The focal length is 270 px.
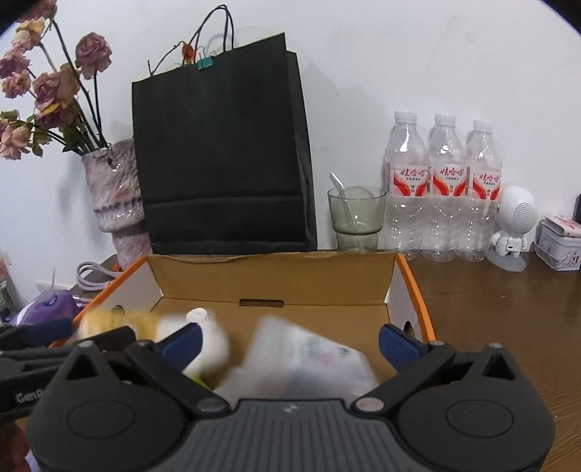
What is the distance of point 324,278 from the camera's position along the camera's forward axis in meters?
0.30

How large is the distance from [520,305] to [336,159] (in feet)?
1.14

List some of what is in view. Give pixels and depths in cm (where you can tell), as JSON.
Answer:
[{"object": "spoon", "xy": [339, 185], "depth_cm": 40.8}, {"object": "black paper bag", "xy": [222, 156], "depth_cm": 31.4}, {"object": "clear cotton swab tub", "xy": [305, 363]}, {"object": "orange-edged cardboard box", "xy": [276, 280], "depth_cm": 31.0}, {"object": "plush", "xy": [120, 323]}]

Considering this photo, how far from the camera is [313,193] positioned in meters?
0.41

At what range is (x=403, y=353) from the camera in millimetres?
102

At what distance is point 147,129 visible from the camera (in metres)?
0.31

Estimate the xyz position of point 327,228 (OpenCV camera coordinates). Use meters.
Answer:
(0.057, -0.053, 0.427)

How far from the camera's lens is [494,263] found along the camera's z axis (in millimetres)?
355

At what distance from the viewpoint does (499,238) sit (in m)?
0.35

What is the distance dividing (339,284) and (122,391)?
0.27m

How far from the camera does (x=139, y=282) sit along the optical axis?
1.032 ft

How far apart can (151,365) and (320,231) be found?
37.9 cm

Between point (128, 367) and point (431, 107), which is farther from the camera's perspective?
point (431, 107)

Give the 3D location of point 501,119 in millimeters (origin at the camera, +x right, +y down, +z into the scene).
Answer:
(342, -232, 291)

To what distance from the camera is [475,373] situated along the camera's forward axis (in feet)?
0.20

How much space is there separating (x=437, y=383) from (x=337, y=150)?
14.86 inches

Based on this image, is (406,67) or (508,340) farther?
(406,67)

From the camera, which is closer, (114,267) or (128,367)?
(128,367)
